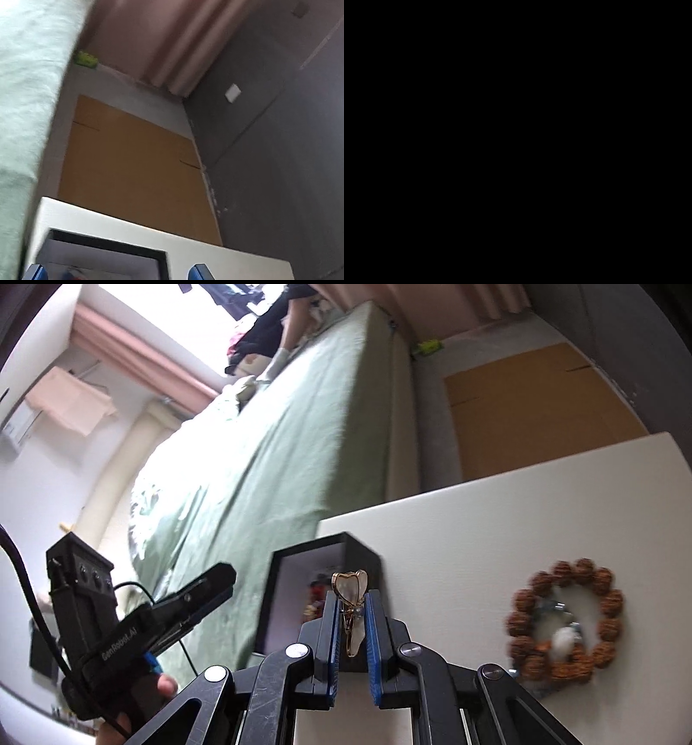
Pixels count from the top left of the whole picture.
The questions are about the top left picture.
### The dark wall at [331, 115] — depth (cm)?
84.9 cm

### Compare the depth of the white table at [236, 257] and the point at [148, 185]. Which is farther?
the point at [148, 185]

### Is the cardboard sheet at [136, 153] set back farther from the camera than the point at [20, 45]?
yep

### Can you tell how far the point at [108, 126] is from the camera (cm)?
117.6 cm

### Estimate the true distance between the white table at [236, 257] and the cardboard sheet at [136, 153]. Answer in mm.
833 mm

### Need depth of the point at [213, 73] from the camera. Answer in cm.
162.7 cm

